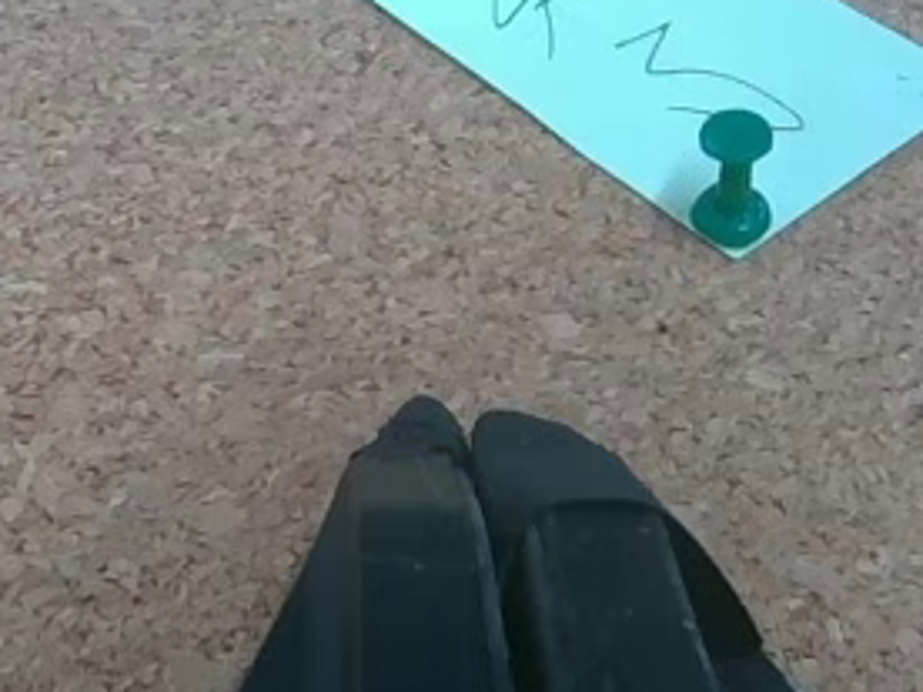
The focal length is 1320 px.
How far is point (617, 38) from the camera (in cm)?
15.7
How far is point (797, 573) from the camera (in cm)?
10.7
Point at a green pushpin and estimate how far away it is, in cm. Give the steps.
Position in the image: (737, 182)
Edges: (730, 111), (730, 249)
Size in the image = 249 - 111 = 138 px
Physical size ≈ 1.4 cm
Distance = focal length * physical size / size in the image = 1320 * 1.4 / 138 = 13.4 cm
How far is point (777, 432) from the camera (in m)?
0.117
